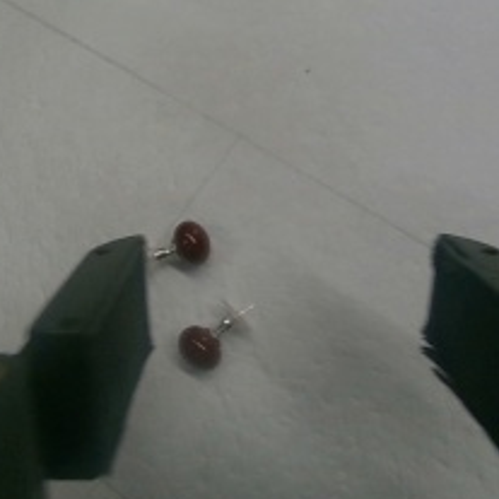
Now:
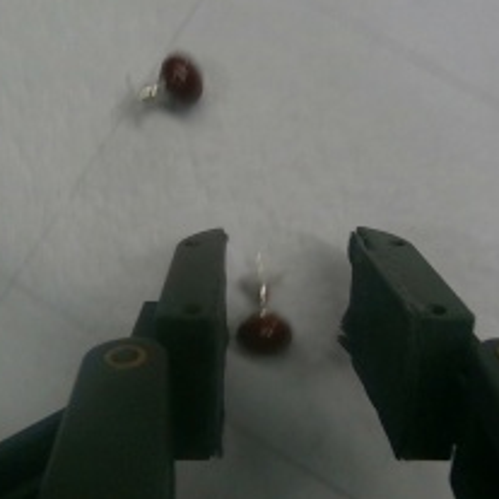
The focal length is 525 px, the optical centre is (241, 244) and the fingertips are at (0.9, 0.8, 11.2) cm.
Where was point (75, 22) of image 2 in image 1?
[104, 187]
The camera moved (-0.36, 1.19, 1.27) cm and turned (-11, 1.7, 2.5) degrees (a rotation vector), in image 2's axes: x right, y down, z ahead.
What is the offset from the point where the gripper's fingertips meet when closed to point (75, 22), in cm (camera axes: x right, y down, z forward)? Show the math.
Same point in image 1: (104, 187)
Lens distortion: small
With the camera's turn undone = (104, 187) rotated by (11, -1.7, -2.5) degrees = (77, 87)
Shift in y = 87 - 22 = 65 px
Pixels from centre = 87 - 244 = -157 px
Depth = (focal length * move down - pixels from centre * move ahead) / shift = (525 * 1.19 - (-157) * 1.27) / 65 = (624.75 - (-199.39)) / 65 = 824.14 / 65 = 12.7 cm
Right of the camera = (x - centre x) * depth / focal length = (75 - 241) * 12.7 / 525 = -4.0 cm
Down from the camera = (y - centre y) * depth / focal length = (22 - 244) * 12.7 / 525 = -5.4 cm
Offset = (right, down, depth) - fingertips = (-4.0, -5.4, 12.7) - (0.9, 0.8, 11.2) = (-4.9, -6.2, 1.5) cm
Would closing now pinch that exact spot? no
